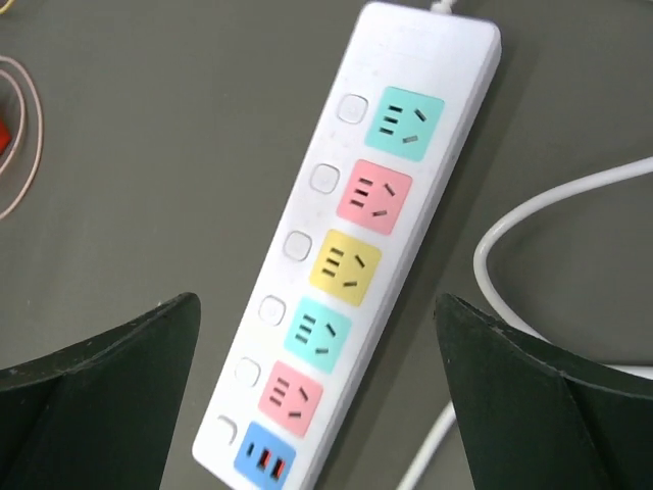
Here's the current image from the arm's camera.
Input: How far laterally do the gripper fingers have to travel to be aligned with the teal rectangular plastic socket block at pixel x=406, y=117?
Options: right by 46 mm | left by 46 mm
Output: right by 46 mm
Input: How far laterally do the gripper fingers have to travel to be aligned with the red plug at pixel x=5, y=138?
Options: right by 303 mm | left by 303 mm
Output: left by 303 mm
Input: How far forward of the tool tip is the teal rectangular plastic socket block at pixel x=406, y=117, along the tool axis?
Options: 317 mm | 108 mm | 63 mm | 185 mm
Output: 108 mm
